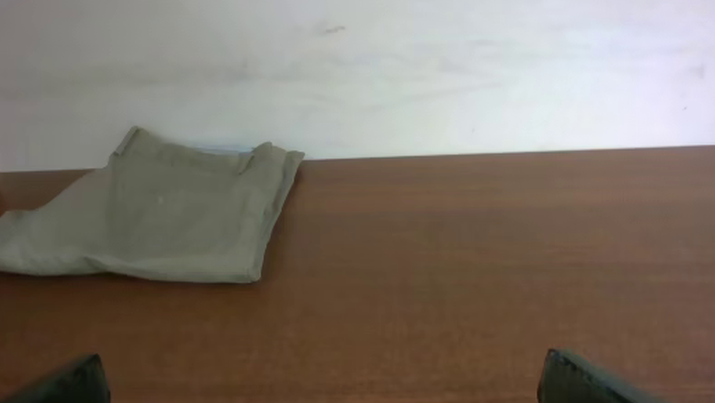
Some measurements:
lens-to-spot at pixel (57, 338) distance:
35 cm
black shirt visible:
No
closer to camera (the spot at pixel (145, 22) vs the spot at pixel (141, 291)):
The spot at pixel (141, 291)
